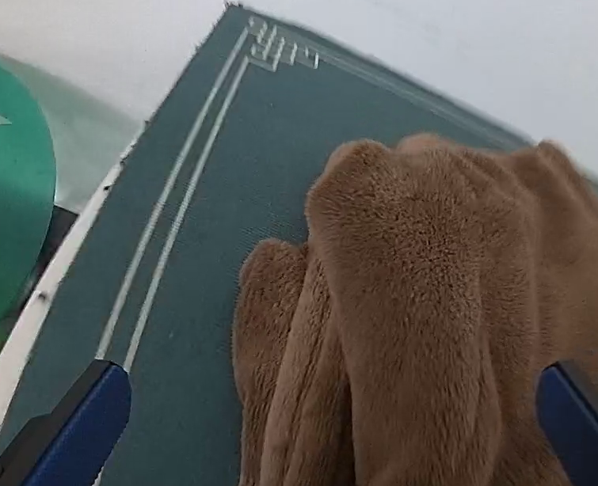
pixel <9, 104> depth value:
48 cm.
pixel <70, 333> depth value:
18 cm.
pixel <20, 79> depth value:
51 cm.
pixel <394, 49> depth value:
49 cm.
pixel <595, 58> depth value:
46 cm.
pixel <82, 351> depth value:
18 cm.
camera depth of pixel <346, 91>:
41 cm.
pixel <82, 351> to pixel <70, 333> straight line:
1 cm.
